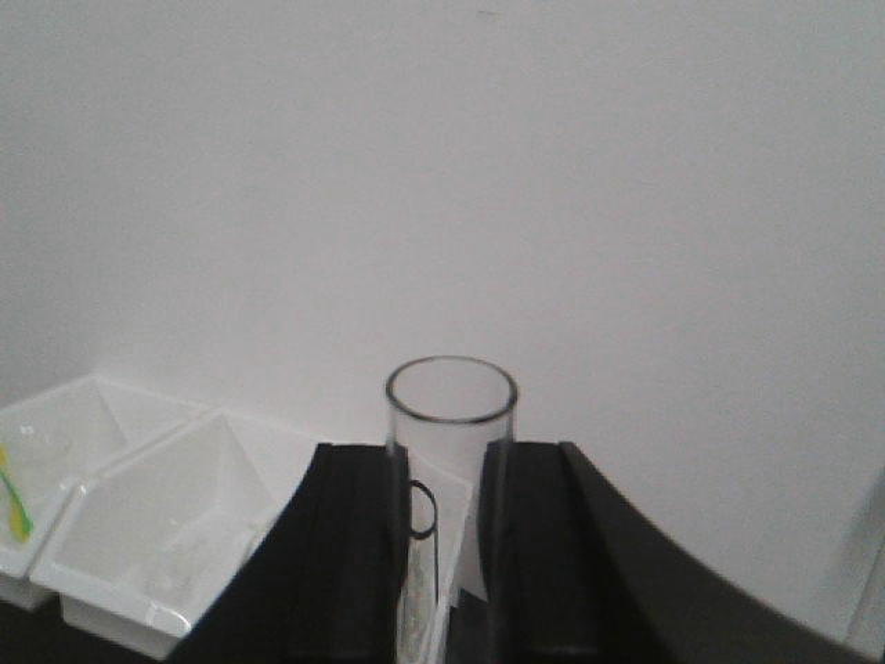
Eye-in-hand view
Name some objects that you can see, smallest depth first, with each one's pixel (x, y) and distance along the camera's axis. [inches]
white plastic bin: [143, 548]; 24.3 in
white plastic bin: [53, 439]; 27.4 in

